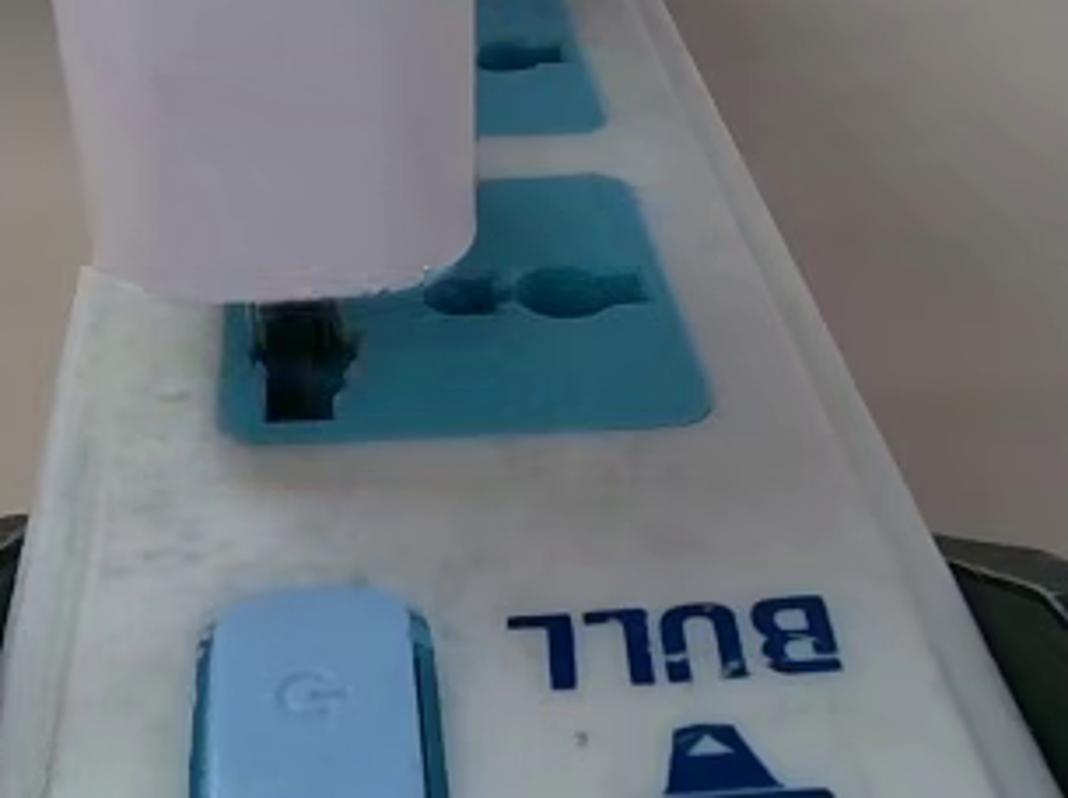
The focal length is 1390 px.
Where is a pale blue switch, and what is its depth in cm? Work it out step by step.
Location: (316, 782)
Opposite edges: (201, 749), (421, 749)
Span in the image = 421 − 201 = 220 px
Real span ≈ 1.1 cm
Depth = focal length × real span ÷ span in the image = 1390 × 1.1 ÷ 220 = 7.0 cm
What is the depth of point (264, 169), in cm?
6.8
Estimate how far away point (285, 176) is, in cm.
6.9
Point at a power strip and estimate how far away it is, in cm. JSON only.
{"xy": [698, 617], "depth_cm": 7.5}
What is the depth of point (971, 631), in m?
0.075
